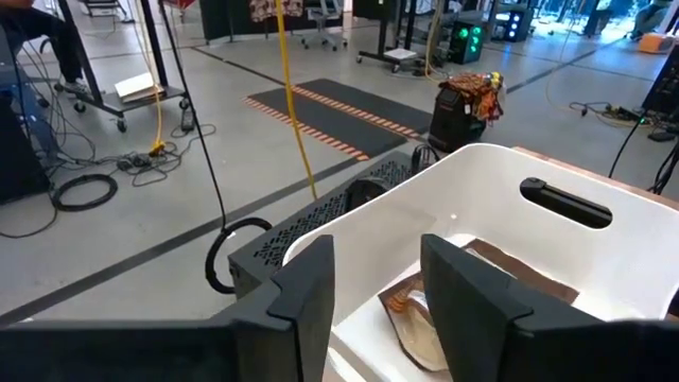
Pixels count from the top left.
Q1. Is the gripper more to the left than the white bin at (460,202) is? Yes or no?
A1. Yes.

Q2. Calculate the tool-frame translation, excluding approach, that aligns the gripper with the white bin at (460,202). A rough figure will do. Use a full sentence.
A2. The alignment correction needed for the white bin at (460,202) in the gripper's own frame is 8 cm right and 4 cm down.

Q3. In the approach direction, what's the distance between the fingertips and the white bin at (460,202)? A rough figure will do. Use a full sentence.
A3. The axial distance from the jaws to the white bin at (460,202) is 15 cm.

